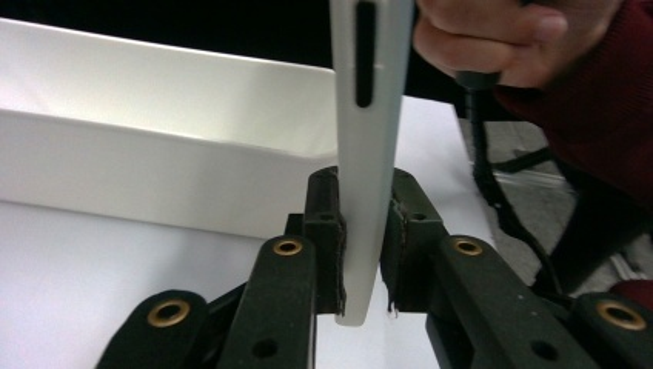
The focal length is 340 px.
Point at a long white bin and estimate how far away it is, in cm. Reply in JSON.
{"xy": [173, 136], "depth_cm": 17.4}
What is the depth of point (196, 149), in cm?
18.0
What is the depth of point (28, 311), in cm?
19.4
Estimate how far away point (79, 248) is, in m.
0.225
